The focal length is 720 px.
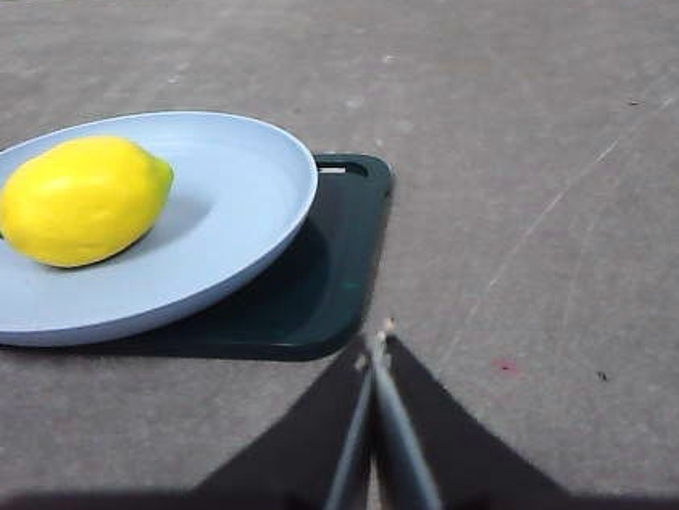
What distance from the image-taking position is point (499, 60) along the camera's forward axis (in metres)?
0.543

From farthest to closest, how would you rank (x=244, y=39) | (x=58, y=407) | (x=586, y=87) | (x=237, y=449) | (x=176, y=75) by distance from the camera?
(x=244, y=39) → (x=176, y=75) → (x=586, y=87) → (x=58, y=407) → (x=237, y=449)

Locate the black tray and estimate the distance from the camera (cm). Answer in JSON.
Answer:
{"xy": [315, 296], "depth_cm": 32.9}

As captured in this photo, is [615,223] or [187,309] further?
[615,223]

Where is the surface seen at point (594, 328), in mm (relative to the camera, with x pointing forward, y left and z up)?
(303, -107, -31)

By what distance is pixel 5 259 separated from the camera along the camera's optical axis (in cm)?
37.1

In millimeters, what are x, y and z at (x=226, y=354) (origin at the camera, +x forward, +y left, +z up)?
(311, 47, -41)

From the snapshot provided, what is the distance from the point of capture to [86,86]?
0.570 m

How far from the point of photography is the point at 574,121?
452 mm

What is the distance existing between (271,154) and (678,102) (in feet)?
0.876

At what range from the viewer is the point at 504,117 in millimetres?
466

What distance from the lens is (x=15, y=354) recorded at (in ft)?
1.070

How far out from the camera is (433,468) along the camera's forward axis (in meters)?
0.085

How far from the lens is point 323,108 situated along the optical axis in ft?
1.650

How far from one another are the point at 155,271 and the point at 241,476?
0.281 meters

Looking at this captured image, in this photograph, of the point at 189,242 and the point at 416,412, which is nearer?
the point at 416,412

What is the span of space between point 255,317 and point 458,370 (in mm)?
91

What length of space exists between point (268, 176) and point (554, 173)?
160 millimetres

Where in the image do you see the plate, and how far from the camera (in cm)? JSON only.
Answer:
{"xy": [234, 217], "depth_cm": 38.3}

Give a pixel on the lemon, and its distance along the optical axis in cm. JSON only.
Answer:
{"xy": [81, 199], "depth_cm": 33.0}
